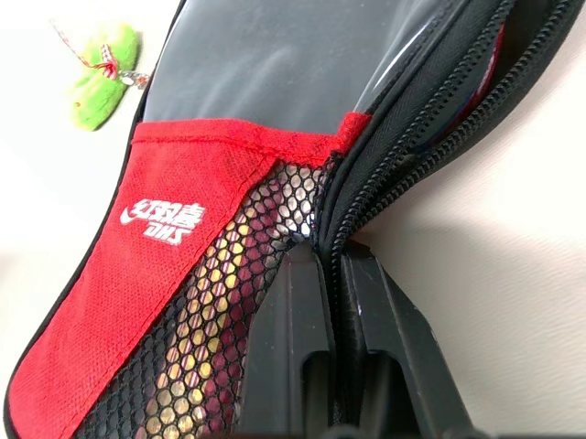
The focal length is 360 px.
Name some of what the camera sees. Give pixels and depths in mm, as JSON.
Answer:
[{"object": "paddle", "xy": [481, 88], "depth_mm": 80}]

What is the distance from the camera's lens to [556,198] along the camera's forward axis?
83 millimetres

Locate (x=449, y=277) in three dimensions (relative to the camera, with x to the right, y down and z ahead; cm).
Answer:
(4.0, 1.5, 8.9)

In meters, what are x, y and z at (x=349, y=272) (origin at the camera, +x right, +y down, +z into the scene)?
(0.012, 0.011, 0.074)

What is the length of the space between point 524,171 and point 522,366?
45mm

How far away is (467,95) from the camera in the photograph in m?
0.08

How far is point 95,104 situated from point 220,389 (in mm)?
242

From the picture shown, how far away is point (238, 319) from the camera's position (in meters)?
0.10

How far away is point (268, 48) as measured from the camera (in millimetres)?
132

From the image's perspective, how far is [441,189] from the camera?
0.10 metres

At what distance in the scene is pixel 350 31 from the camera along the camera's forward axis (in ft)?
0.37

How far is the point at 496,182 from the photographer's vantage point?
0.09m

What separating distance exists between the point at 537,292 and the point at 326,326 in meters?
0.05

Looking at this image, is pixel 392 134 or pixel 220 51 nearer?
pixel 392 134

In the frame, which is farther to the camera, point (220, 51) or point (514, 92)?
point (220, 51)

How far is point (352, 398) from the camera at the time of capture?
6.3cm
